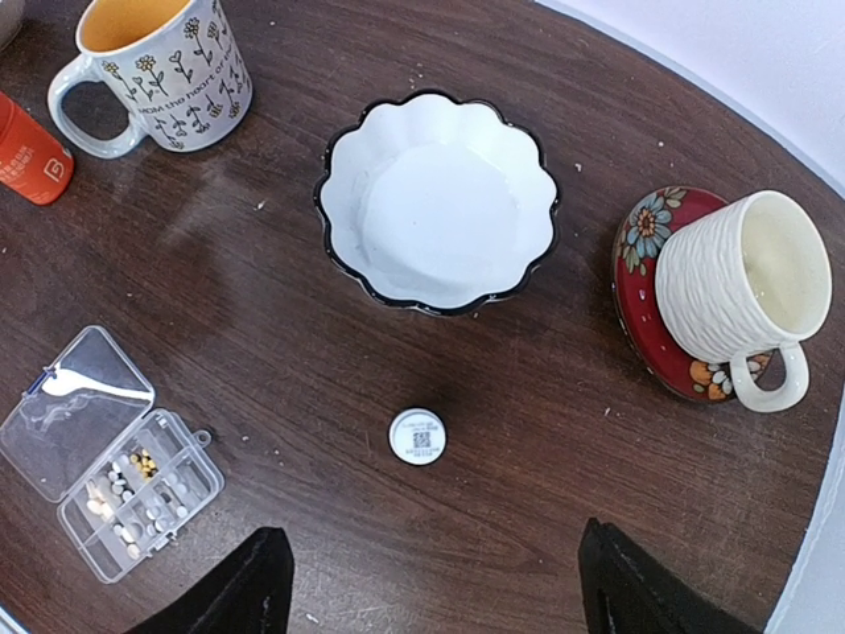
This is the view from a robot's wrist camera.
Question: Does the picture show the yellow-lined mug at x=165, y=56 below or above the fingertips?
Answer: In the picture, the yellow-lined mug at x=165, y=56 is above the fingertips.

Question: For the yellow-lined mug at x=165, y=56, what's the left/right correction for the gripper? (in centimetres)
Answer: My estimate is 14.6cm to the left.

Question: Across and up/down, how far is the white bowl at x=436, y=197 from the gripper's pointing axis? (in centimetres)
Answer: Move the gripper 0.2cm to the right and 4.3cm up.

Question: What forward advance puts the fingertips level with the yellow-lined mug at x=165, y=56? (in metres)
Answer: About 0.165m, forward only.

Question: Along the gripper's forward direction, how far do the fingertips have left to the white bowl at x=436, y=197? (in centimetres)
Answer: About 22.3cm, forward only.

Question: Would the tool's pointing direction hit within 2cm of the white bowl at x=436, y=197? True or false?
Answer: False.

